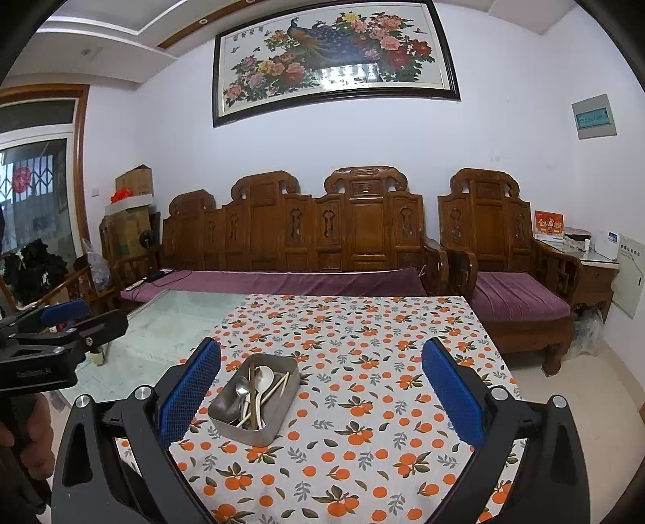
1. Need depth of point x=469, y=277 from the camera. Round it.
Looks like 34 inches.
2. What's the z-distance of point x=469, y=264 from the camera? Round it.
It's roughly 34 inches from the lens.
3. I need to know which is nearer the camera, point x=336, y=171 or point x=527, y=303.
The closer one is point x=527, y=303.
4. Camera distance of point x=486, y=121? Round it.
About 45 inches.
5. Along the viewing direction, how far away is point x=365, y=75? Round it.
Maybe 49 inches.
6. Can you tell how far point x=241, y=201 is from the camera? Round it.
67 inches.
